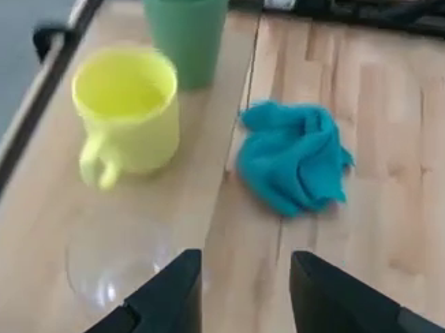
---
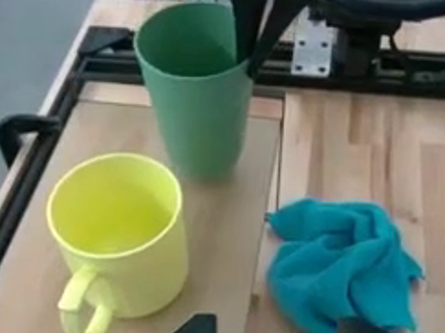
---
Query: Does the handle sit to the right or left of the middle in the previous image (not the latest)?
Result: Left.
